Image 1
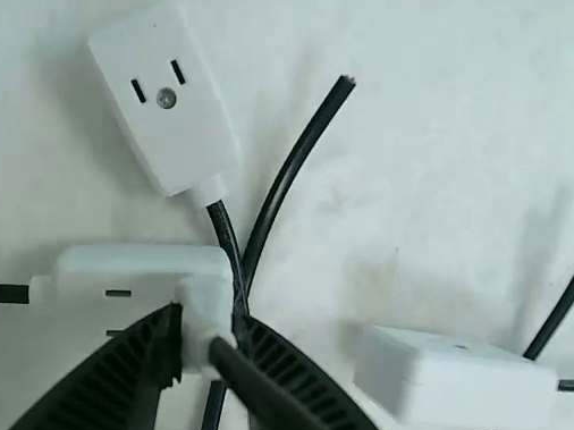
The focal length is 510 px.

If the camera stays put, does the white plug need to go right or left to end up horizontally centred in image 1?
right
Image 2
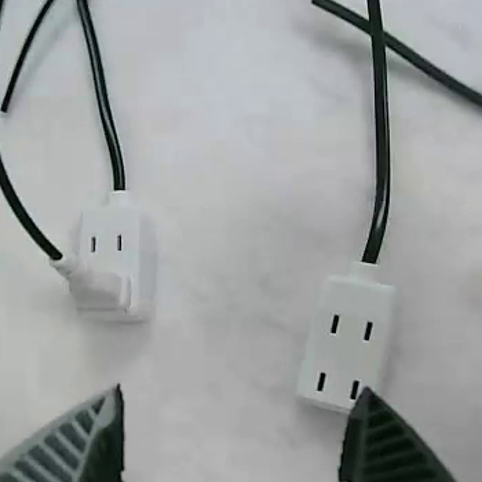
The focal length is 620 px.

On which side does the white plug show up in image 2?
right
